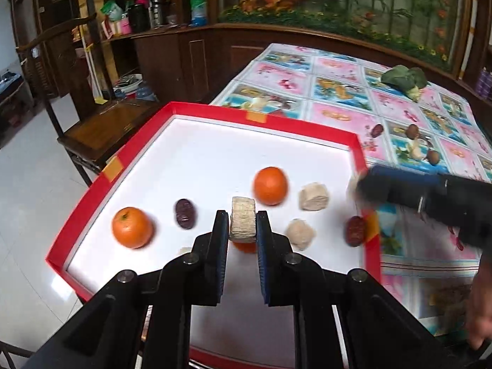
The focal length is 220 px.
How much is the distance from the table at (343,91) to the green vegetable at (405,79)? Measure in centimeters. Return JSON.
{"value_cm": 21.9}
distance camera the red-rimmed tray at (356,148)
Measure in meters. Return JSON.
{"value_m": 0.241}
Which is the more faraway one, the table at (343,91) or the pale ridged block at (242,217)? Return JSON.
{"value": "table"}
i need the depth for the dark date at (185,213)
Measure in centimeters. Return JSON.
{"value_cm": 17.4}
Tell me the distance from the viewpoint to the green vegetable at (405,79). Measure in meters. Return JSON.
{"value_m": 0.424}
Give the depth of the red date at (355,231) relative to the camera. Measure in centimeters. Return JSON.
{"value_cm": 16.2}
